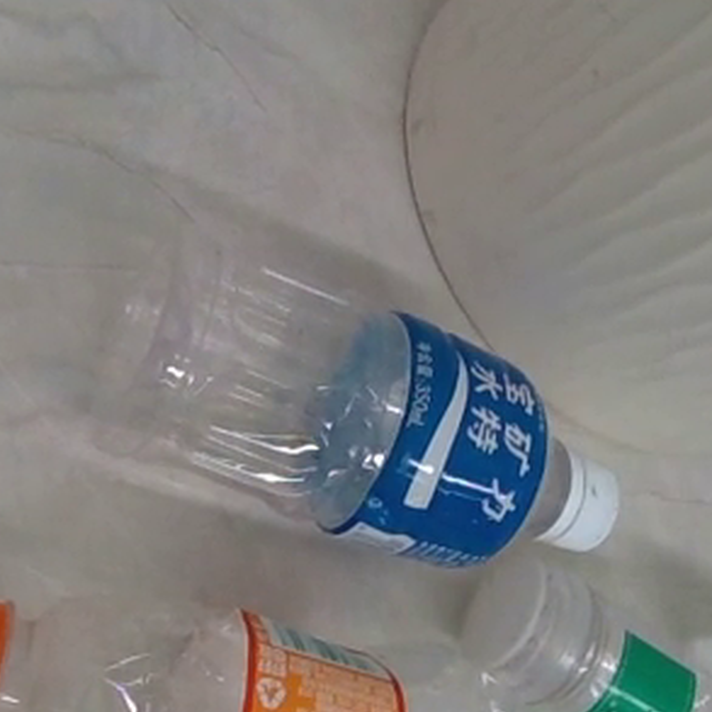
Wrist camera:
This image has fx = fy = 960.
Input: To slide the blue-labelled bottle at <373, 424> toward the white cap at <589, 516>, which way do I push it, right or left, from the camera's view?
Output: right
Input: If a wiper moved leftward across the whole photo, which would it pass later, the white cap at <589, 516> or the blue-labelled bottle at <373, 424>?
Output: the blue-labelled bottle
